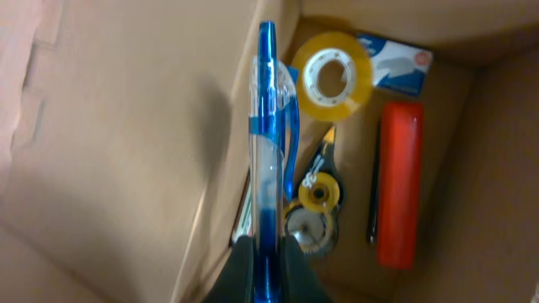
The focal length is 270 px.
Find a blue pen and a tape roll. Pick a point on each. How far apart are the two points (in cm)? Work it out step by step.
Blue pen: at (274, 100), depth ~ 8.5 cm
Tape roll: at (333, 47), depth ~ 17.6 cm
Difference in the image plane ~ 6.5 cm
Depth difference = 17.6 - 8.5 = 9.1 cm
Straight-line distance = sqrt(difference in the image plane**2 + depth difference**2) = sqrt(6.5**2 + 9.1**2) = 11.2 cm
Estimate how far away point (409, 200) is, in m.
0.163
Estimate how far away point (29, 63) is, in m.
0.152
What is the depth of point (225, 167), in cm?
12.6
